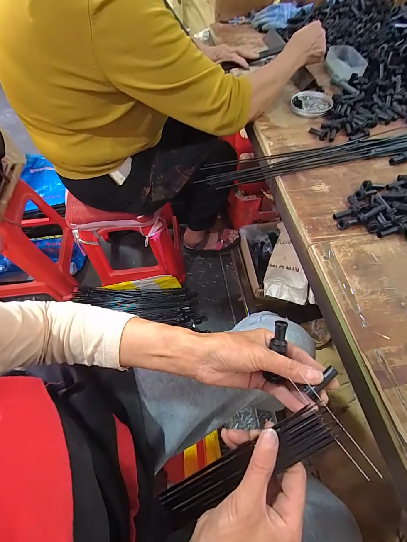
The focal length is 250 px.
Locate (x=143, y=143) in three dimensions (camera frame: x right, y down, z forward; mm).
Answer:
(-149, -318, 618)

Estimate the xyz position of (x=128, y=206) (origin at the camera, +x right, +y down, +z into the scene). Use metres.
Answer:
(-0.217, -0.187, 0.717)

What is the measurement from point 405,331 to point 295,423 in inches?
7.70

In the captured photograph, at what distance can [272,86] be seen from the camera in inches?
20.51

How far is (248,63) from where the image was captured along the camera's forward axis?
668mm

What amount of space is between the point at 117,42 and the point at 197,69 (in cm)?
13.6

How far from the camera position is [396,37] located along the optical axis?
617 millimetres

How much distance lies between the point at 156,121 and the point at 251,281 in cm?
63.6

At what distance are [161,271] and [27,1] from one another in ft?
2.626

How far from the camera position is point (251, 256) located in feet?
3.322

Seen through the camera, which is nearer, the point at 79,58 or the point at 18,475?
the point at 18,475

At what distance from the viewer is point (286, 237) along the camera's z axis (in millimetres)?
870

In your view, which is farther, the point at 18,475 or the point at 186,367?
the point at 186,367

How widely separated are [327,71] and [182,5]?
4.705 ft

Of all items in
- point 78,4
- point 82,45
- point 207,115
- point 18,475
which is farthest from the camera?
point 207,115

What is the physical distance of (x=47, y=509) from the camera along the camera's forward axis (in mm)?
167

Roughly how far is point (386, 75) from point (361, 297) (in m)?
0.580

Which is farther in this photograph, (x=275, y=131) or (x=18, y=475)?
(x=275, y=131)

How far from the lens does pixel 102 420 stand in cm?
34.5

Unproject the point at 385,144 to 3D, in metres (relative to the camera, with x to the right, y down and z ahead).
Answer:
(0.352, -0.244, 0.481)

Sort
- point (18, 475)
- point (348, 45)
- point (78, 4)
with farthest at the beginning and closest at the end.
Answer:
1. point (348, 45)
2. point (78, 4)
3. point (18, 475)

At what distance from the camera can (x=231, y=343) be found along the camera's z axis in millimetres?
261

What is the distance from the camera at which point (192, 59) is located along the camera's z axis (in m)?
0.437
